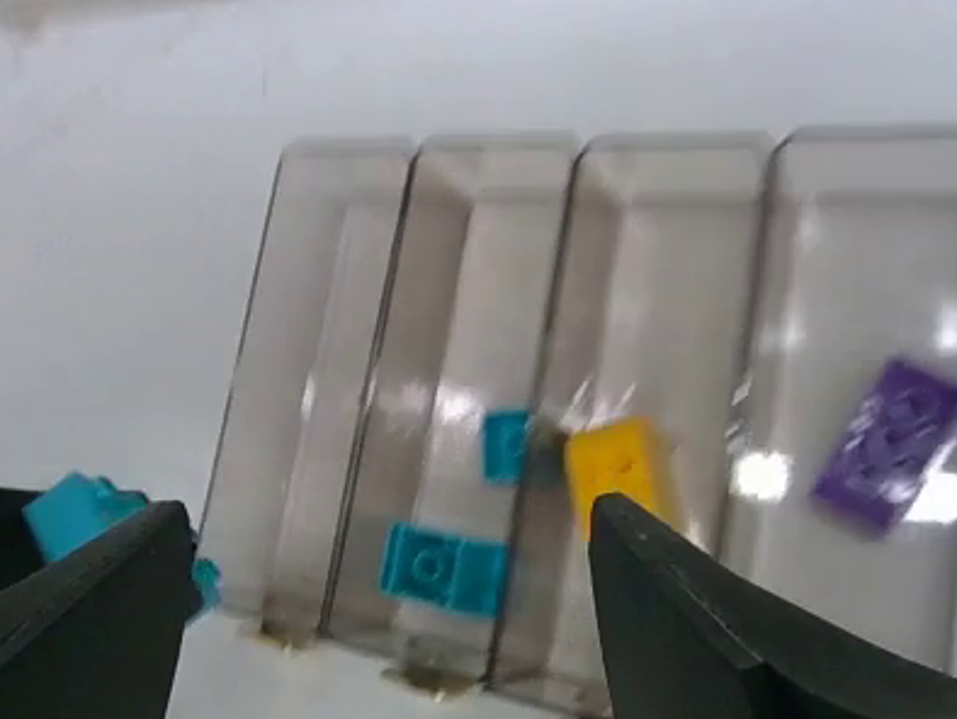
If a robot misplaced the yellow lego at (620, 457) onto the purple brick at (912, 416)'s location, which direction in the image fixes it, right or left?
left

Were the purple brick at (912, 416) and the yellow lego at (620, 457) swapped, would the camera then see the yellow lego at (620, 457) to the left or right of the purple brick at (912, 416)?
right

